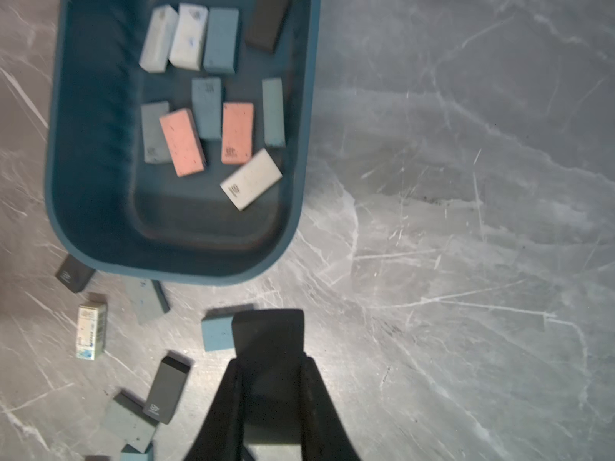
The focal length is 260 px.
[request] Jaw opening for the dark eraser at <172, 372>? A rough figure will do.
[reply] 25 mm.
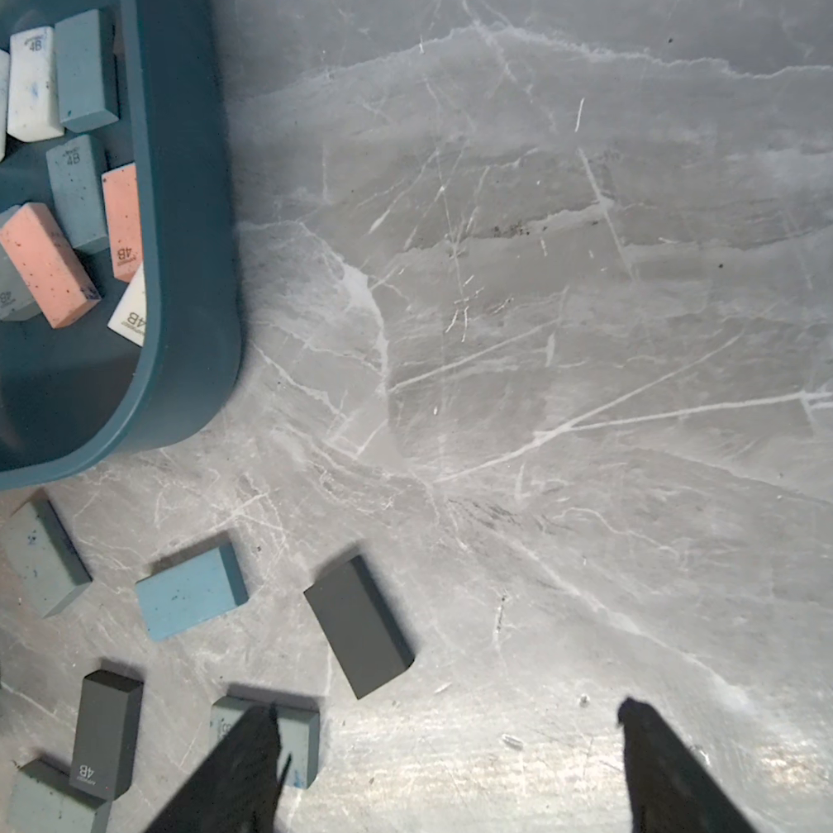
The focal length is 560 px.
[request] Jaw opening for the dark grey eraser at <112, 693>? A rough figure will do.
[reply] 28 mm.
